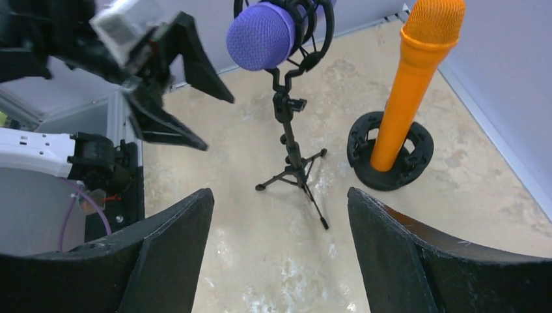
**Relative to the purple microphone, is the gripper positioned on the left or the right in this image?**
right

**Considering only the image's vertical axis, to reach the tripod stand at (288, 105), which way does the purple microphone need to move?**
down

**Do the jaws appear to the left of the tripod stand at (288, 105)? Yes or no?**
Yes

**If the tripod stand at (288, 105) were pushed to the purple microphone, would it move closer to the viewer or farther from the viewer?**
closer

